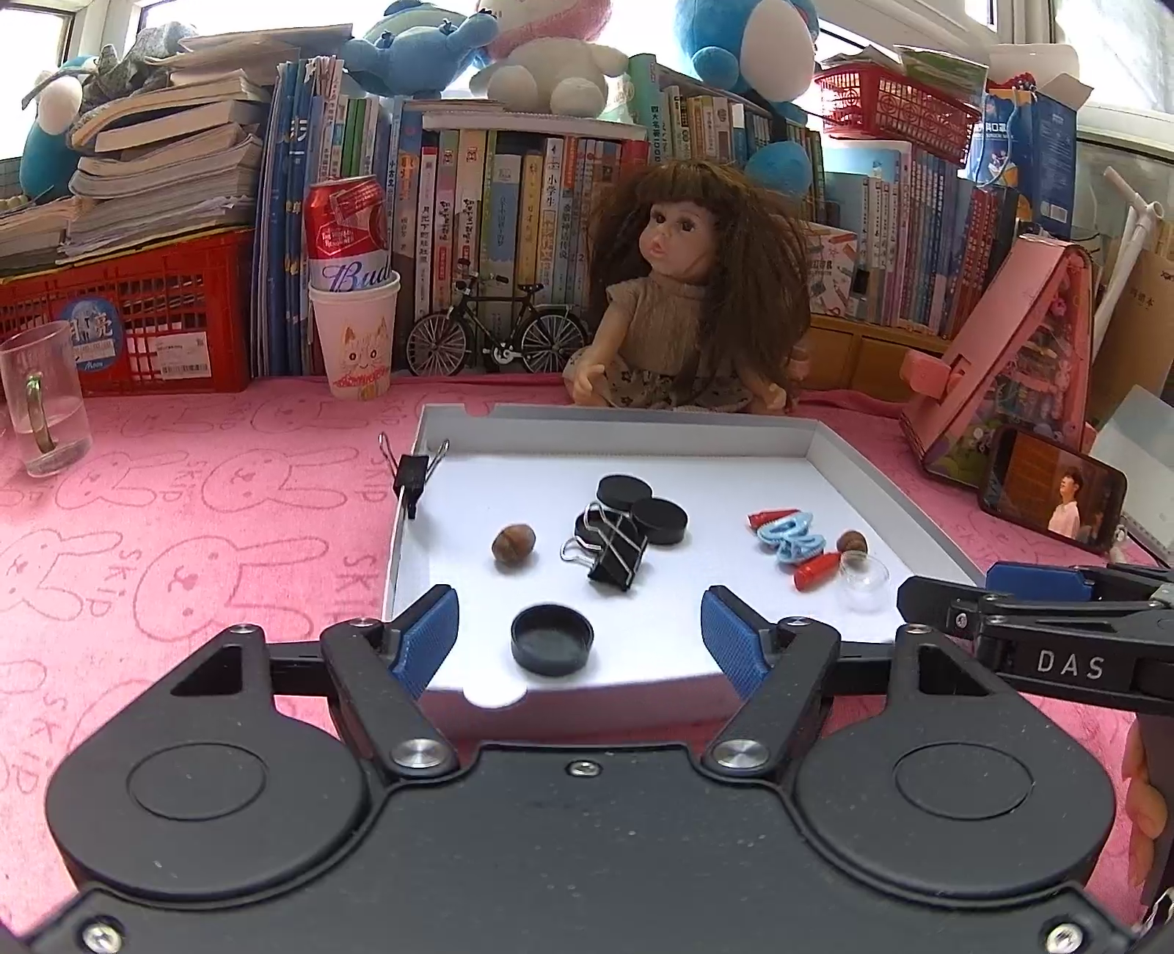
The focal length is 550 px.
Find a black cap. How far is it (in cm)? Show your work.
Position in the image: (552, 639)
Opposite edges: (510, 629), (590, 651)
Span in the image = √((590 - 510)² + (651 - 629)²) = 83 px
Real span ≈ 3.4 cm
Distance = focal length × real span / span in the image = 550 × 3.4 / 83 = 22.5 cm
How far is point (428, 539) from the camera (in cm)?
27.4
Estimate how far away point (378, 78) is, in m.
0.406
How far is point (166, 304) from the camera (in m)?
0.373
